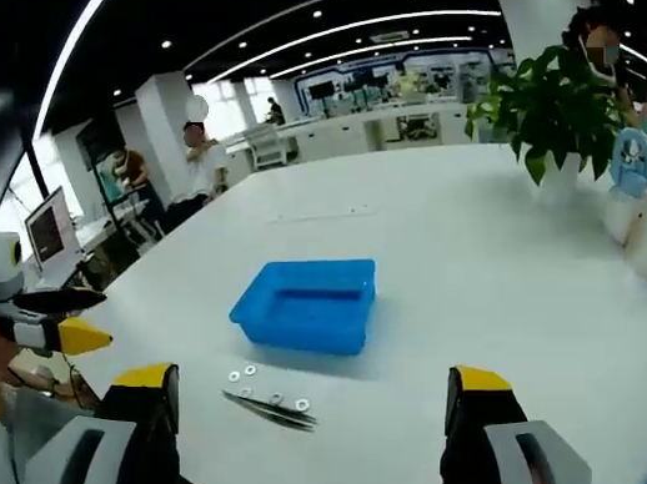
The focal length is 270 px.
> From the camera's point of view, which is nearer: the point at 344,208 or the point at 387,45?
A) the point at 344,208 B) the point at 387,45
A
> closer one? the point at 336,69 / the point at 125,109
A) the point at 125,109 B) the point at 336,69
A
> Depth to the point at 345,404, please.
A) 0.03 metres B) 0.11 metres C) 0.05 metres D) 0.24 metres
D
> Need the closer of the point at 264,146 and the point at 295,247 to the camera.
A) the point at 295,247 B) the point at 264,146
A
